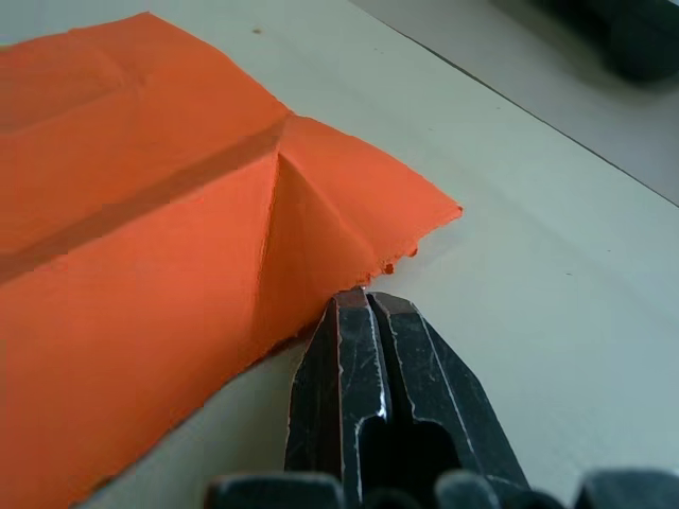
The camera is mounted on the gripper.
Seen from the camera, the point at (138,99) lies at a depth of 14cm.
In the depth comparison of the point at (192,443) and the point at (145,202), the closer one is the point at (192,443).
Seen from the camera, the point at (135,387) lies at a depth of 9cm.
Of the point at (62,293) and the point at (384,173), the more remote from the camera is the point at (384,173).
